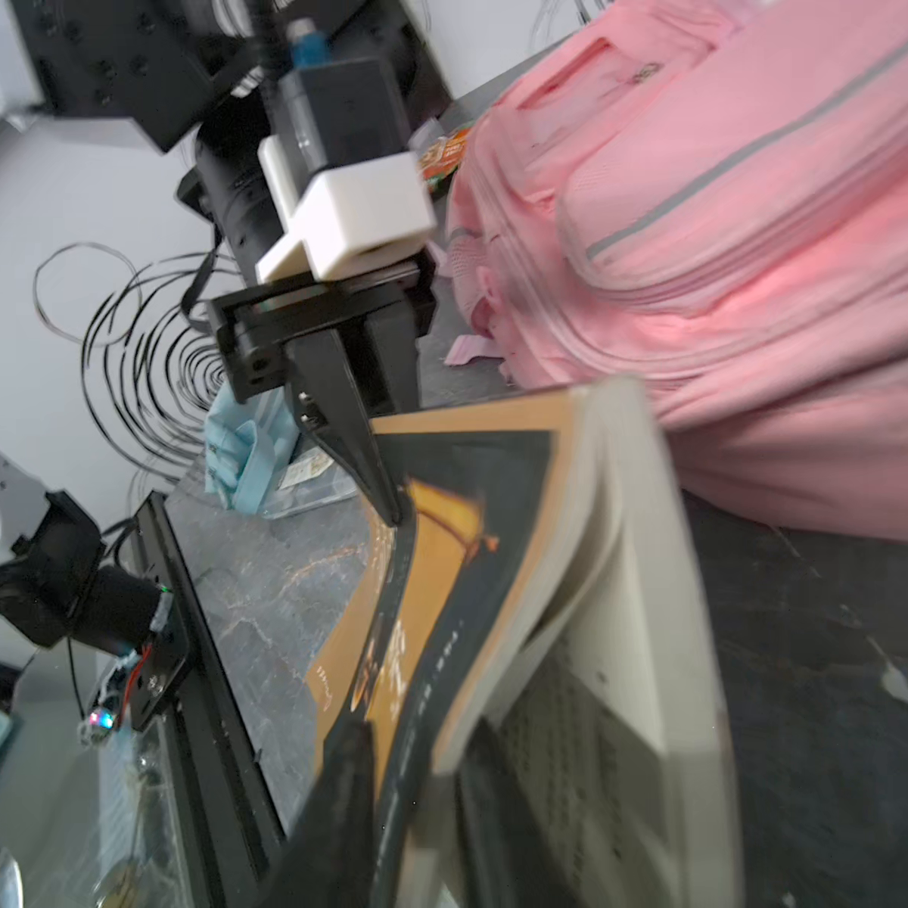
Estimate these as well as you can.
How far is the light blue pouch beyond where the jaws currently end, along the gripper axis? roughly 32.9 centimeters
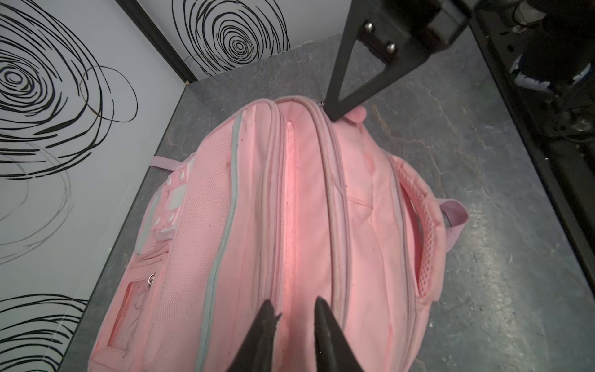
How far is the pink fabric at (335, 204) beyond where the jaws currently end, along the gripper axis? roughly 5.3 centimeters
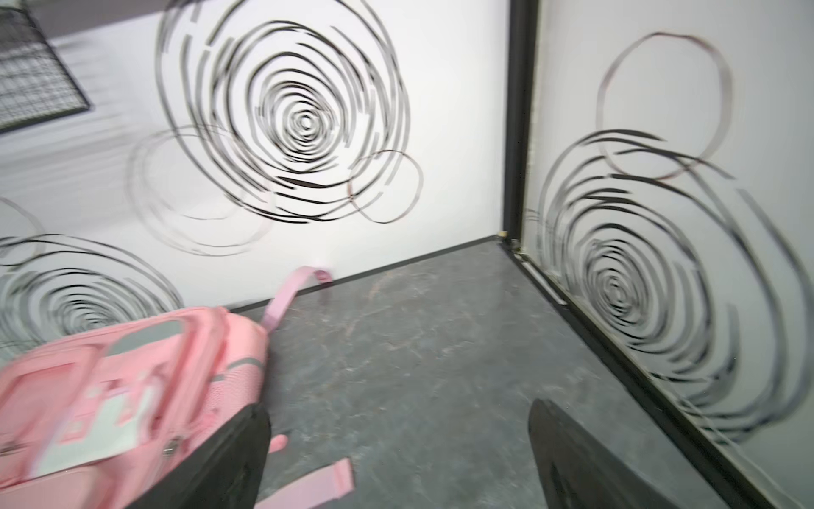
How far is the pink strap at (326, 485) beyond where the jaws currently end, along the gripper axis? roughly 8.2 centimeters
